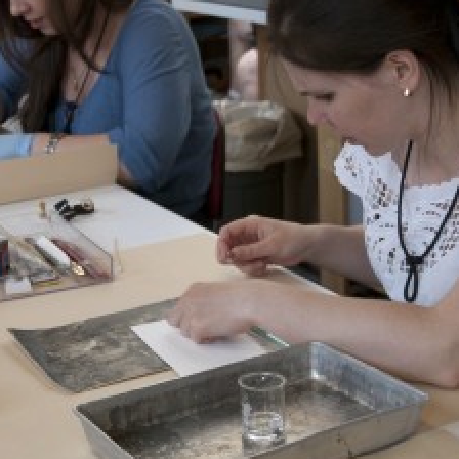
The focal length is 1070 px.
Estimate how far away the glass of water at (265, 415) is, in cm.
103.6
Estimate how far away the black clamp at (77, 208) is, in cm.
173.9
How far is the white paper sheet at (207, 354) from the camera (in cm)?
121.7
